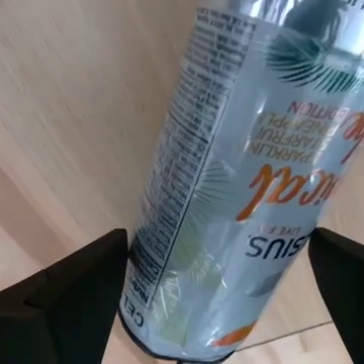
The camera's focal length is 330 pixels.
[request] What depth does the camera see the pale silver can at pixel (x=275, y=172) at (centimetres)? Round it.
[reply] 8
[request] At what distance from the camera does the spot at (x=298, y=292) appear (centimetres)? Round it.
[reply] 17
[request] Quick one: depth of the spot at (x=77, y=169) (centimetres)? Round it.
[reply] 19
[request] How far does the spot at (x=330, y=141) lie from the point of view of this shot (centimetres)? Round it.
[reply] 8
